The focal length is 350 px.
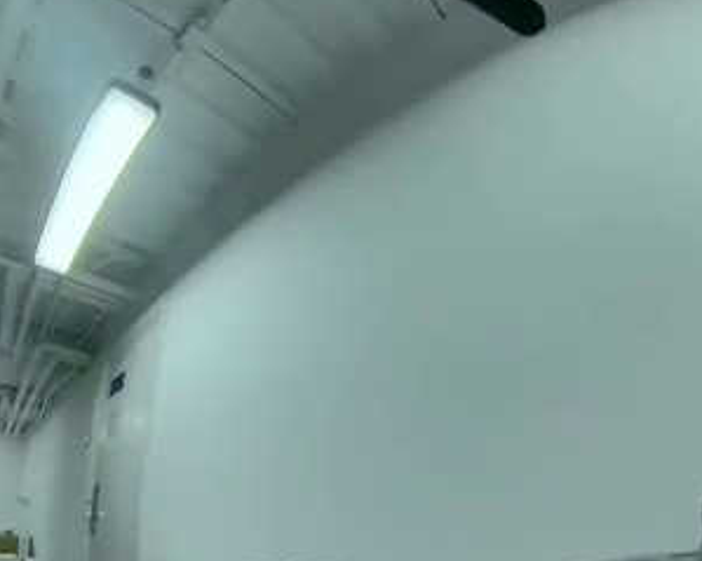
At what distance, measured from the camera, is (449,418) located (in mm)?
612

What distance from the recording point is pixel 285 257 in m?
1.14

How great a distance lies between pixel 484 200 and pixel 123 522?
1.87m

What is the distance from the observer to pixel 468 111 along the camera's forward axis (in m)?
0.93

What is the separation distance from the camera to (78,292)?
182.1 cm

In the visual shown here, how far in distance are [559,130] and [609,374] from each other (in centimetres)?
52.0

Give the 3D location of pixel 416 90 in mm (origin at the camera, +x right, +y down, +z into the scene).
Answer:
(206, -578, 1102)

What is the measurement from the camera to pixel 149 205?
5.610 feet

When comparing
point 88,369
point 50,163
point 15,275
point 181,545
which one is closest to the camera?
point 181,545

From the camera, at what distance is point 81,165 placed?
110.8 cm

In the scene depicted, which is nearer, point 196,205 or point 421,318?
point 421,318

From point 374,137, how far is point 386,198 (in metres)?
0.27

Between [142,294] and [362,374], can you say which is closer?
[362,374]

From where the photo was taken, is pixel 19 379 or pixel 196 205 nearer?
pixel 196 205

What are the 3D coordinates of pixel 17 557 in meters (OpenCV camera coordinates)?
(-3.627, 2.778, 1.969)

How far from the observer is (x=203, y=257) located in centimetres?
154.5

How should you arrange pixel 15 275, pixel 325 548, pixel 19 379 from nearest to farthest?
pixel 325 548 < pixel 15 275 < pixel 19 379

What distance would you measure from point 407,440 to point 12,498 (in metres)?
4.91

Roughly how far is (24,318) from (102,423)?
0.96m

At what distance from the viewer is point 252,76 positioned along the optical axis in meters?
1.31

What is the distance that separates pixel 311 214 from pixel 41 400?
3785mm

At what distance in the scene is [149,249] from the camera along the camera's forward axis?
1962 mm

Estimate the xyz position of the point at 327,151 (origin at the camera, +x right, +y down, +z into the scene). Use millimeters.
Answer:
(-71, -443, 1255)
